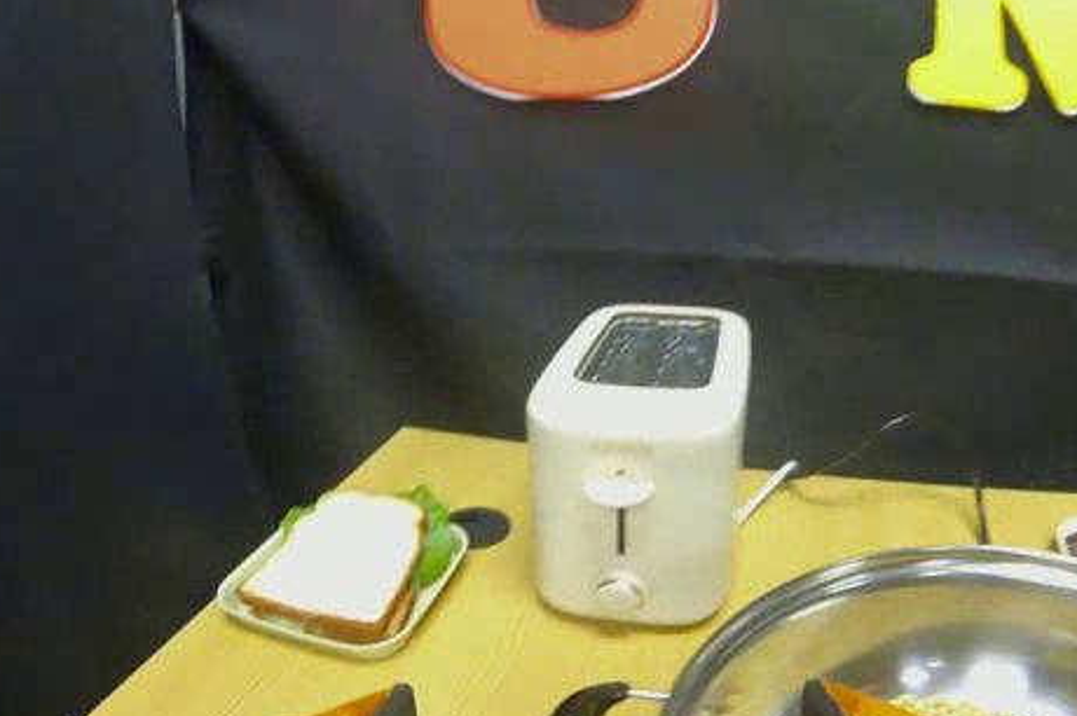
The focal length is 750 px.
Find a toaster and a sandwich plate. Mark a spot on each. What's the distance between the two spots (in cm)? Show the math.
Toaster: pixel (638, 466), depth ~ 38.5 cm
Sandwich plate: pixel (361, 642), depth ~ 37.8 cm
Gap across the image ~ 19.2 cm
Depth gap = 38.5 - 37.8 = 0.7 cm
Straight-line distance = sqrt(gap across the image**2 + depth gap**2) = sqrt(19.2**2 + 0.7**2) = 19.2 cm
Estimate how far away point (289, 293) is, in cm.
69.0
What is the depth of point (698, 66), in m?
0.60
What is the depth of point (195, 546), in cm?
67.9
